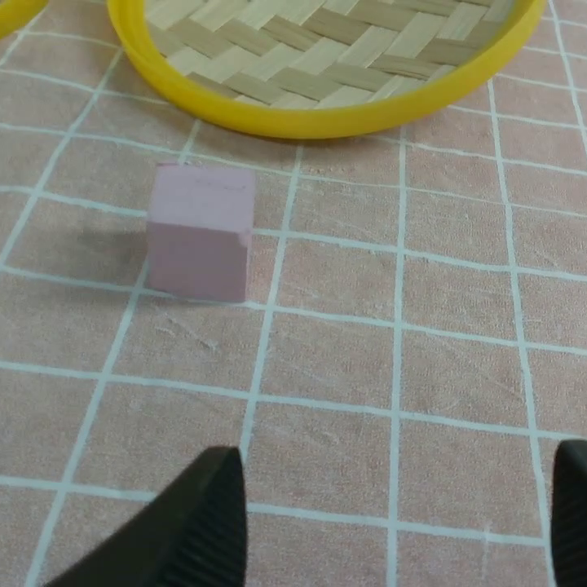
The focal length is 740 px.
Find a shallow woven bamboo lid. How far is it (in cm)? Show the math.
Location: (284, 54)
Endpoints: (161, 54), (474, 54)
Apparent span = 474 − 161 = 313 px
Real span ≈ 15.3 cm
Depth = focal length × real span / apparent span = 740 × 15.3 / 313 = 36.2 cm
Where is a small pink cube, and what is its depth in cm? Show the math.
Location: (200, 206)
Endpoints: (194, 297), (204, 167)
Apparent span = √((204 − 194)² + (297 − 167)²) = 130 px
Real span ≈ 4.7 cm
Depth = focal length × real span / apparent span = 740 × 4.7 / 130 = 26.8 cm
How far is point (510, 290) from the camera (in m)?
0.299
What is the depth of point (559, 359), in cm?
27.9
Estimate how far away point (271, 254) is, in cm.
29.3
